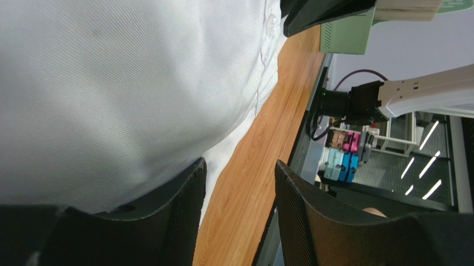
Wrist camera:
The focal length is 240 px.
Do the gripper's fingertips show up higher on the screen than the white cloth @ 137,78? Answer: no
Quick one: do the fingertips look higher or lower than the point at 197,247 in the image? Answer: higher
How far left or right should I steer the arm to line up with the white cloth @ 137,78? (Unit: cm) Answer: 4.0 to the left
